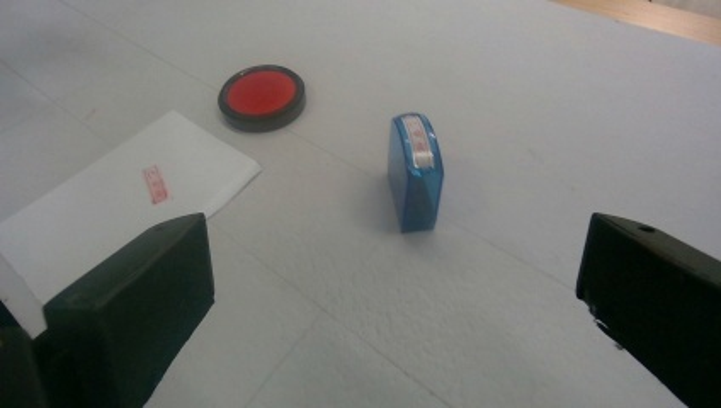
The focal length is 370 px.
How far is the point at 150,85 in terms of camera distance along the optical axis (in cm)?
32.4

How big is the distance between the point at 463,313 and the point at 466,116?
0.157 metres

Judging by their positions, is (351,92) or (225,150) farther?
(351,92)

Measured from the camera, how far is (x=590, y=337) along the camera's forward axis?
19.1 cm

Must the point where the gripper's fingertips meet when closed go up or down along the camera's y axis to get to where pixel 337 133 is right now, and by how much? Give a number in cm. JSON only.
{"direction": "up", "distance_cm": 6.0}

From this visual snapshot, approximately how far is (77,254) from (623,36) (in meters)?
0.476

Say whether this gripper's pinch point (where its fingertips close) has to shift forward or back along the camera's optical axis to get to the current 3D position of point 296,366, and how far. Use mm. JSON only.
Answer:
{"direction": "forward", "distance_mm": 76}

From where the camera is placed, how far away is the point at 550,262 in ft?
0.707

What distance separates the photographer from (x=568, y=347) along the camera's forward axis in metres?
0.189

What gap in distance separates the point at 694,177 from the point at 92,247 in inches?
15.66

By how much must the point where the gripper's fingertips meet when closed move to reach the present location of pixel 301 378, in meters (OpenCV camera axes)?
(-0.038, 0.082, 0.073)

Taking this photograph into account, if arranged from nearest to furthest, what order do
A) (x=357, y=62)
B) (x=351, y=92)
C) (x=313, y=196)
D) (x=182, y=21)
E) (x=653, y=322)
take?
1. (x=653, y=322)
2. (x=313, y=196)
3. (x=351, y=92)
4. (x=357, y=62)
5. (x=182, y=21)

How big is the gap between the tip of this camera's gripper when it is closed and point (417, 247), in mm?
117

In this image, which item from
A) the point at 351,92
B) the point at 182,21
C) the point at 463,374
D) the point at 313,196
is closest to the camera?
the point at 463,374

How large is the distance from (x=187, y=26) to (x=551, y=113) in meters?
0.357

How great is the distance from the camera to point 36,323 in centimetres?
20.7

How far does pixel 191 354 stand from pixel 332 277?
0.277 ft

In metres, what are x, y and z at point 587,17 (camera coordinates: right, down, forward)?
(0.225, -0.183, 0.362)

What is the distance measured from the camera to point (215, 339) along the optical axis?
0.198 metres

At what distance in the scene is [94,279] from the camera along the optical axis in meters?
0.061

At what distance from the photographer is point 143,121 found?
29.8cm

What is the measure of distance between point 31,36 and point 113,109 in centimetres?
16.7

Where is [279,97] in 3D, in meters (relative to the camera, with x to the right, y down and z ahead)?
(-0.063, -0.083, 0.290)

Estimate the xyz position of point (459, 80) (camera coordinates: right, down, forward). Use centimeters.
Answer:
(8.5, -10.4, 31.3)

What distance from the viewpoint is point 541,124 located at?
0.279m

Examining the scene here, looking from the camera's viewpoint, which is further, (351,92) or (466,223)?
(351,92)

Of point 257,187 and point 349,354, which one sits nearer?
point 349,354
